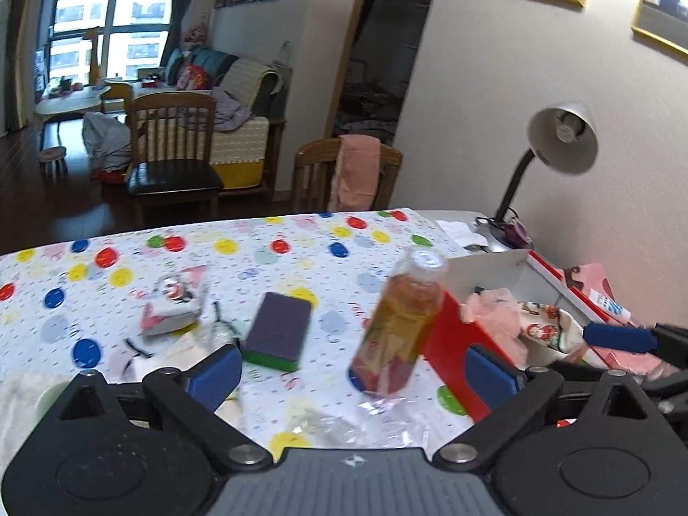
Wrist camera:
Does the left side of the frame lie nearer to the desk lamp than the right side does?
No.

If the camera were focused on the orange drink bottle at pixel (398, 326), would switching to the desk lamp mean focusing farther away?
Yes.

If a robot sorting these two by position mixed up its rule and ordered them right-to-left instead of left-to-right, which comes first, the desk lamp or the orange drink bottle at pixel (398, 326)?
The desk lamp.

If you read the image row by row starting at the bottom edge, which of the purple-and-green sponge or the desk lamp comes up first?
The purple-and-green sponge.

